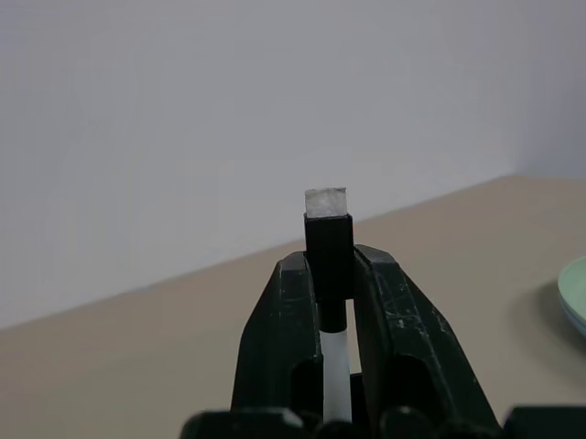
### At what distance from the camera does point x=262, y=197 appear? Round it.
64 centimetres

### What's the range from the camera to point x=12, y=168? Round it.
48 centimetres

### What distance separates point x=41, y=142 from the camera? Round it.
49 centimetres

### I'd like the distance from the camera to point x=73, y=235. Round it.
53 centimetres

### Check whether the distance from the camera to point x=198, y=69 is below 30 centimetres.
no

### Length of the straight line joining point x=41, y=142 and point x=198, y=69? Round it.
24 centimetres

